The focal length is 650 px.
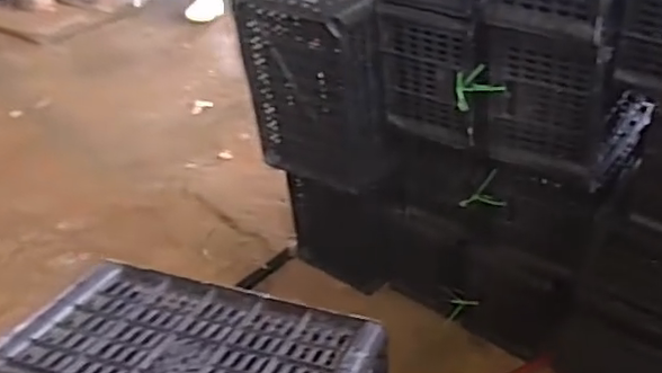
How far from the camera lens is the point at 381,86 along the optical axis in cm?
146.3

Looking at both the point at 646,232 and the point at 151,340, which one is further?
the point at 646,232

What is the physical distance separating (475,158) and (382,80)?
270mm

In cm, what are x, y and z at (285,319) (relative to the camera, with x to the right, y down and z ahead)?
(-5.6, 17.8, 88.7)

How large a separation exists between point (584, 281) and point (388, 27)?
2.332 feet

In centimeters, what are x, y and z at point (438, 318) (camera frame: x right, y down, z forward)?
(30.0, 36.9, 177.9)

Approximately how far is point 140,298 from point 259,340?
20.0cm

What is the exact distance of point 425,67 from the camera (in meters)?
1.370

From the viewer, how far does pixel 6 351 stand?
87.8cm

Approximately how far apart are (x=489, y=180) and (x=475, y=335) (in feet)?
1.485

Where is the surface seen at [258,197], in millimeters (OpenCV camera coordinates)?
(-245, 48, 2511)

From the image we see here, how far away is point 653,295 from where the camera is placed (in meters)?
1.320

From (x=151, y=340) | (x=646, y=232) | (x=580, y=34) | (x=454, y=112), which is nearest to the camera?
(x=151, y=340)

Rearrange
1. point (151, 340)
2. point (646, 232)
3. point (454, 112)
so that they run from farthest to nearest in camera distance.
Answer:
point (454, 112) → point (646, 232) → point (151, 340)

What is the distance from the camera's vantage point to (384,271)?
1.836 metres

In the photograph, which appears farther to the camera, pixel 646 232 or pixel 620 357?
pixel 620 357

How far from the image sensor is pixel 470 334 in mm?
1664

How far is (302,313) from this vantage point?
89.2 centimetres

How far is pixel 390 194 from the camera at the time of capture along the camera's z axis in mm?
1642

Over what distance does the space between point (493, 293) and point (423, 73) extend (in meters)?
0.566

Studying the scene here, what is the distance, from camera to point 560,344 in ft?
4.993

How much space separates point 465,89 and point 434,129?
0.596 ft

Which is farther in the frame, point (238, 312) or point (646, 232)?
point (646, 232)
